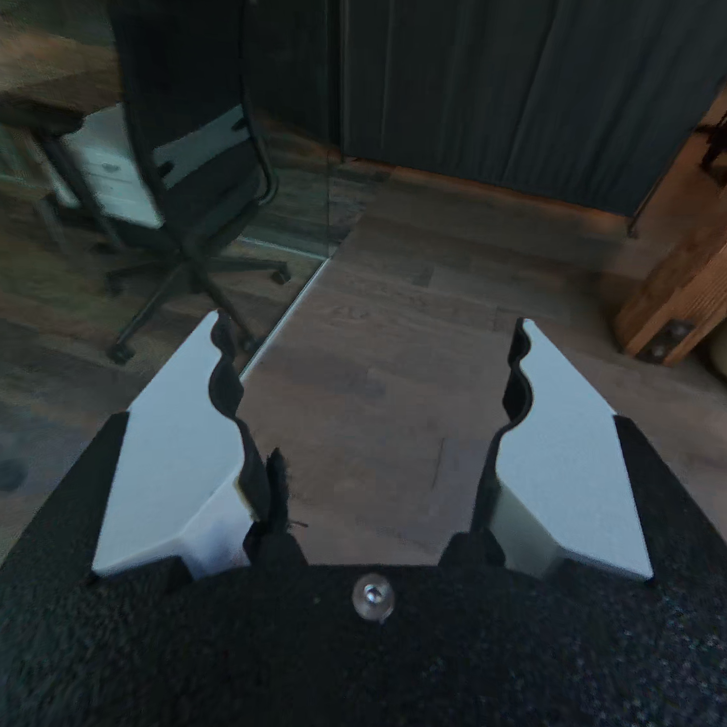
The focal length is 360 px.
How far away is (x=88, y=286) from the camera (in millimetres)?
1429

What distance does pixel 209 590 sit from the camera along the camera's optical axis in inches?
2.05

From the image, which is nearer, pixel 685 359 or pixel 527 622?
pixel 527 622

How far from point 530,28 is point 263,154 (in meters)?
1.524

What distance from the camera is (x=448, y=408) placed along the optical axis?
45.98 inches

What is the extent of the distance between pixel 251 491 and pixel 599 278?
203.2cm

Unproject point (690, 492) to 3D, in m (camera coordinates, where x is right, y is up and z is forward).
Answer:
(0.941, -0.366, 1.036)

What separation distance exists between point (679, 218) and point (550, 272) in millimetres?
1239

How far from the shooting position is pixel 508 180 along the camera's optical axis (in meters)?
2.096

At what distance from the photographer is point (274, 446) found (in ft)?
3.433

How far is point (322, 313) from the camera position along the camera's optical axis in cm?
141.3

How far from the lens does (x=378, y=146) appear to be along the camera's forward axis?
2220 mm

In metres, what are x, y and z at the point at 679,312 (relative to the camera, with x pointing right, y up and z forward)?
(1.049, 0.173, 1.164)

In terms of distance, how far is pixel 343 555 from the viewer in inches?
34.77

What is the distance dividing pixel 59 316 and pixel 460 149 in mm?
2155

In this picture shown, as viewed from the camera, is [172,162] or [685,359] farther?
[685,359]

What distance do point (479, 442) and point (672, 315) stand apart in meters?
0.797

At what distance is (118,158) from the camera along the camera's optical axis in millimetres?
771

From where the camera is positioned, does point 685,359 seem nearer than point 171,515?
No

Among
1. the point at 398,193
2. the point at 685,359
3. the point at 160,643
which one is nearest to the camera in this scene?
the point at 160,643

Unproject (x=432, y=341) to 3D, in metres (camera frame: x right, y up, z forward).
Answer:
(0.260, 0.090, 1.349)

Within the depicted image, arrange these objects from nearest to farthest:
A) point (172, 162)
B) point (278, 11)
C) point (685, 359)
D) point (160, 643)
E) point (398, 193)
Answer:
point (160, 643) → point (172, 162) → point (278, 11) → point (685, 359) → point (398, 193)

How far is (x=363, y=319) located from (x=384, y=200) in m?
1.020
